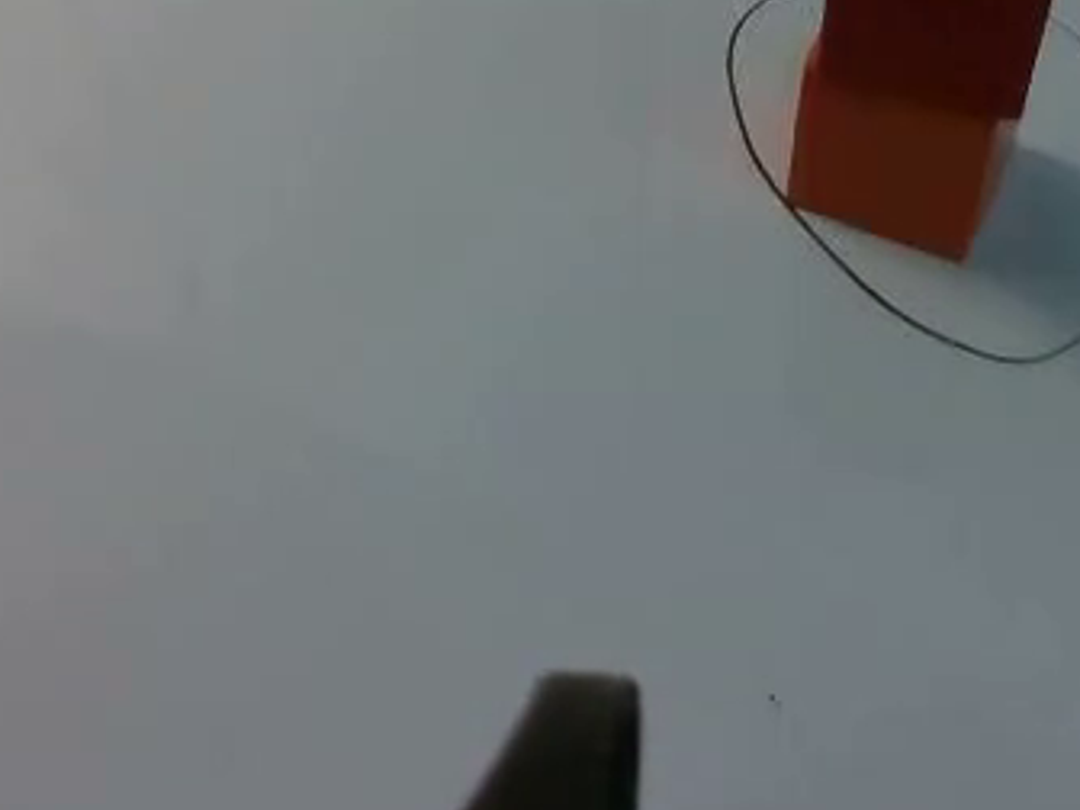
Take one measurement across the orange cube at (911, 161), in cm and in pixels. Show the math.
Physical size ≈ 5.0 cm
Opposite edges: (798, 119), (990, 191)
Apparent size = √((990 − 798)² + (191 − 119)²) = 205 px
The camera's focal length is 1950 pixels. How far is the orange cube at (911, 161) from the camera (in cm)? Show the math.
Distance = focal length × physical size / apparent size = 1950 × 5.0 / 205 = 47.6 cm
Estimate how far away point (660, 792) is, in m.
0.41
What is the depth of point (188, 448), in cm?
45.4
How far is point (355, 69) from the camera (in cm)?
53.9
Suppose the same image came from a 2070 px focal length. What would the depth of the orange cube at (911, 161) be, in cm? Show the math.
Distance = focal length × physical size / apparent size = 2070 × 5.0 / 205 = 50.5 cm
